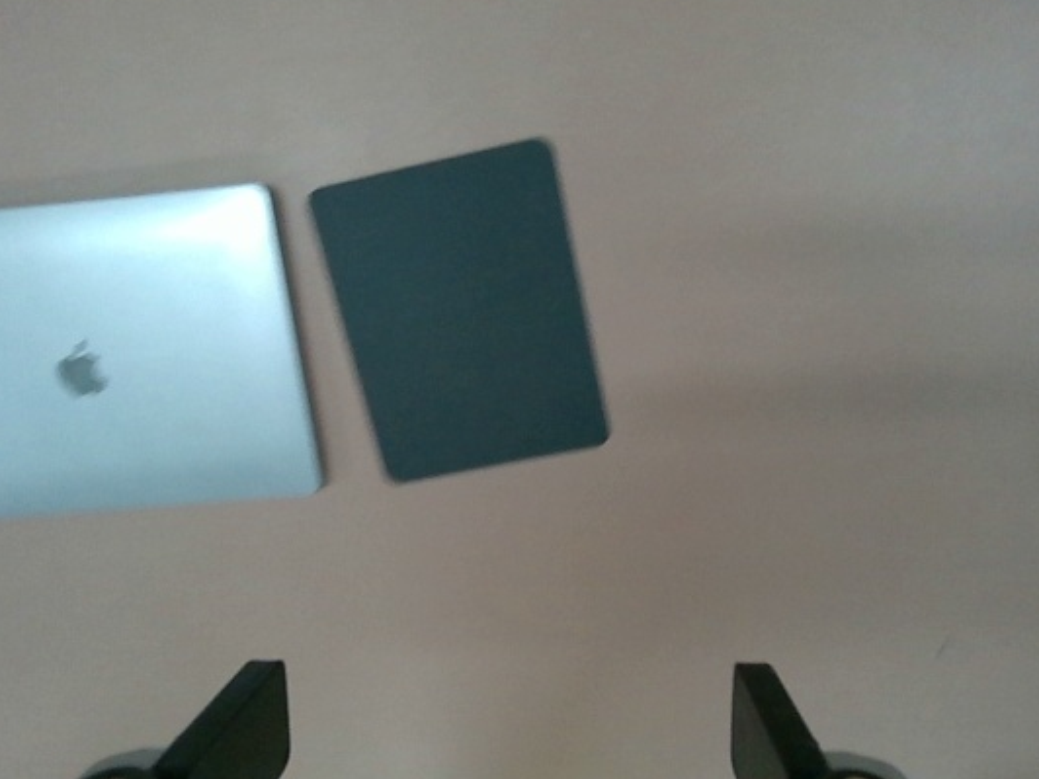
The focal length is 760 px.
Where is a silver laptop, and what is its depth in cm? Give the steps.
Location: (114, 368)
Edges: (98, 202), (124, 506)
Size in the image = sqrt((124 - 98)^2 + (506 - 202)^2) = 305 px
Actual size ≈ 21.1 cm
Distance from the camera = focal length * actual size / size in the image = 760 * 21.1 / 305 = 52.6 cm
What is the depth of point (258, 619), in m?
0.575
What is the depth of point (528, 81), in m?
0.468
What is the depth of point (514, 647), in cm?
57.8
